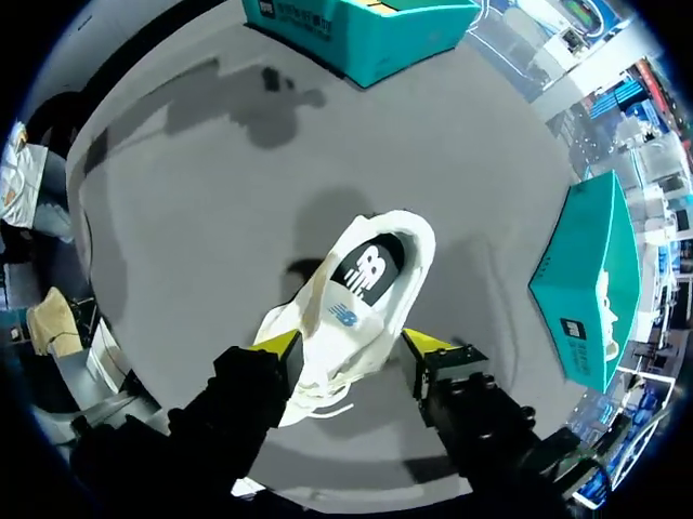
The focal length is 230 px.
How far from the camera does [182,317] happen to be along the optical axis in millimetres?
244

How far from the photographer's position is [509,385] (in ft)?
0.940

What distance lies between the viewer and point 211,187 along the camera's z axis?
10.22 inches

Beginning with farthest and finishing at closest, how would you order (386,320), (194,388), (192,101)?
(192,101)
(194,388)
(386,320)

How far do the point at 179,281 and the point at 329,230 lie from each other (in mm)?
220

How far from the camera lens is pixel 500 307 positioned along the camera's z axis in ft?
0.954

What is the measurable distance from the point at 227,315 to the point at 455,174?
0.363 meters

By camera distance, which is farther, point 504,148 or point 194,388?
point 504,148

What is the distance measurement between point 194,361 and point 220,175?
0.264 meters

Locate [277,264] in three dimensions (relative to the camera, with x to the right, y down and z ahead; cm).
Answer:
(-8.8, 1.8, 26.4)

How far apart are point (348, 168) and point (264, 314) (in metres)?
0.210

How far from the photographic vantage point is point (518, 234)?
11.88 inches

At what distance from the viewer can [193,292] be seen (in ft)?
0.816

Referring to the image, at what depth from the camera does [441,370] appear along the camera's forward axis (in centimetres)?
7.2

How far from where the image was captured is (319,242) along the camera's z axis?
0.270m

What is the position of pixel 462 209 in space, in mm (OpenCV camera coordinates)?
(156, -57, 293)

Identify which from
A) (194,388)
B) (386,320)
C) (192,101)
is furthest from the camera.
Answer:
(192,101)

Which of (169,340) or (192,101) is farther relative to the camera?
(192,101)

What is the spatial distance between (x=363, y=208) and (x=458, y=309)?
188 mm

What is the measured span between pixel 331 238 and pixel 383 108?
20.8 centimetres

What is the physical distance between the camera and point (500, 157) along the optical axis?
0.308 m

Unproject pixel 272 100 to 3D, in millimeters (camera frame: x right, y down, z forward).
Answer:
(-118, -223, 275)

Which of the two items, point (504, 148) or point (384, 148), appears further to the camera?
point (504, 148)
